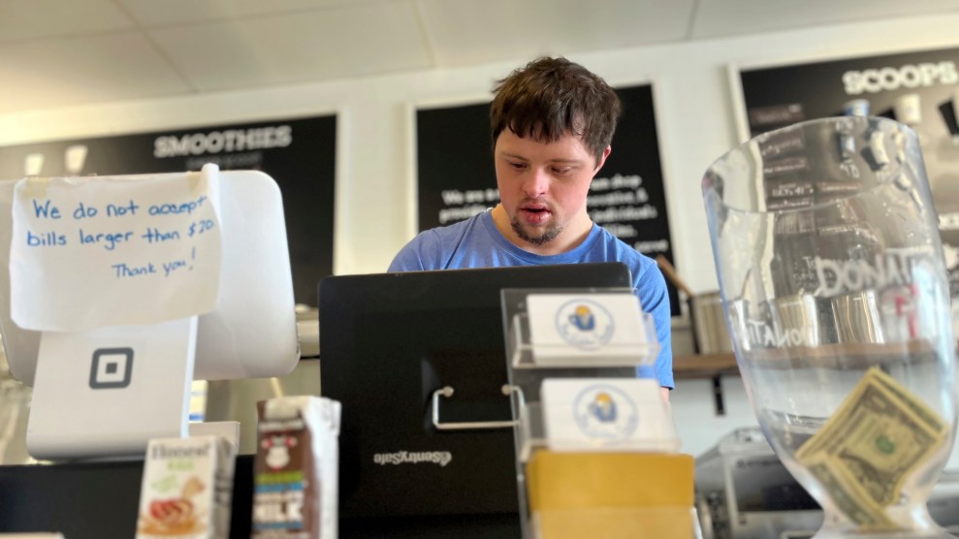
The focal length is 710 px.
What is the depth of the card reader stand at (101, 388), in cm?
71.9
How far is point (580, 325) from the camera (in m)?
0.568
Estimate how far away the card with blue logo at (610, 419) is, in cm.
52.6
